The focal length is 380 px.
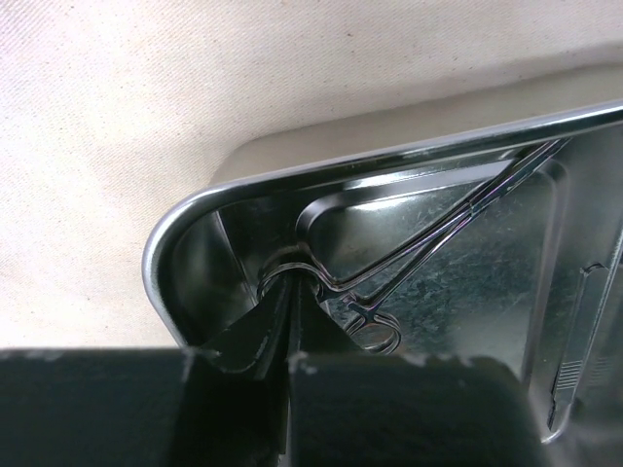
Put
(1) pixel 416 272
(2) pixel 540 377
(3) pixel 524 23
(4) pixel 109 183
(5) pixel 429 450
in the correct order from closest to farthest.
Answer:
(5) pixel 429 450 → (3) pixel 524 23 → (4) pixel 109 183 → (1) pixel 416 272 → (2) pixel 540 377

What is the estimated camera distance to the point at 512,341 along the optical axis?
178 millimetres

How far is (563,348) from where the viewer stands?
7.20 inches

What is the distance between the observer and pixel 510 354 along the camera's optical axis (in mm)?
183

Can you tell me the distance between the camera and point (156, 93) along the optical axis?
109 mm

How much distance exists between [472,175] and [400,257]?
40mm

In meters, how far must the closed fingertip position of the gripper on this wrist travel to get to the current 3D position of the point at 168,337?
0.065

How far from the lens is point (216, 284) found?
129 millimetres

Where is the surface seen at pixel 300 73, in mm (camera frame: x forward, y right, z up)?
(107, -3, 46)

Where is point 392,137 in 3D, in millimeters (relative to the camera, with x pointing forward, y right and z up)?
(85, 18, 22)

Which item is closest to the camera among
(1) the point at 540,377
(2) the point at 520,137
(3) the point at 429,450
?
(3) the point at 429,450

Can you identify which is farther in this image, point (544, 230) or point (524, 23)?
point (544, 230)

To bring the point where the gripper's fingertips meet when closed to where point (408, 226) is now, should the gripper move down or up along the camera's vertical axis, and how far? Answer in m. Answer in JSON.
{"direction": "up", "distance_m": 0.021}

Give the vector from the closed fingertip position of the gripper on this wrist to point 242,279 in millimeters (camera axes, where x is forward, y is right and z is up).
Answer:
(1, -21, 1)

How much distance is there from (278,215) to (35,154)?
7.9 cm

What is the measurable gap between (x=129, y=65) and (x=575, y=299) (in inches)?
7.52

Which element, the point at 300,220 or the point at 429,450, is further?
the point at 300,220

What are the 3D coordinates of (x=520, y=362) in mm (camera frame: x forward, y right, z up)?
(188, 104, -62)

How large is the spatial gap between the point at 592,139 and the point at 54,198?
0.179 m

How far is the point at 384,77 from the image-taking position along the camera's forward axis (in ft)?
0.354

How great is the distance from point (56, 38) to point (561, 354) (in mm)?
236

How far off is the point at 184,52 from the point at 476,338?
0.164 meters

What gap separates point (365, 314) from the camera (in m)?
0.164

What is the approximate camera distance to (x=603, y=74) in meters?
0.100

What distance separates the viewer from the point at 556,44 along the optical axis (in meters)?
0.103

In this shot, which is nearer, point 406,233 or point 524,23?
point 524,23

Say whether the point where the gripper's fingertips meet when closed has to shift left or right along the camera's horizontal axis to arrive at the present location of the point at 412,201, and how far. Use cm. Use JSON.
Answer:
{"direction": "right", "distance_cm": 4.1}
